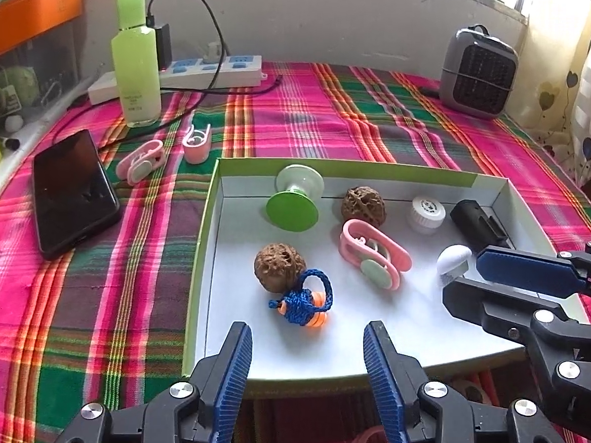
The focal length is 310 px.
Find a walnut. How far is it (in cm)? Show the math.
Position in the image: (277, 266)
Endpoints: (261, 284), (295, 250)
Span in the image = √((295 − 261)² + (284 − 250)²) = 48 px
Physical span ≈ 2.6 cm
Depth = focal length × physical span ÷ span in the image = 310 × 2.6 ÷ 48 = 16.8 cm
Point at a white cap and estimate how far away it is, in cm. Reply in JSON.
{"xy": [426, 215], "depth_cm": 20.6}
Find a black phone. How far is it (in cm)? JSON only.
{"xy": [77, 204], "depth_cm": 19.7}
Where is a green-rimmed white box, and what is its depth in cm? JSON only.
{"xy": [294, 360], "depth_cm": 15.3}
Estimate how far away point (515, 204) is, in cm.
22.0
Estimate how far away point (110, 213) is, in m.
0.196
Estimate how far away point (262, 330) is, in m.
0.162
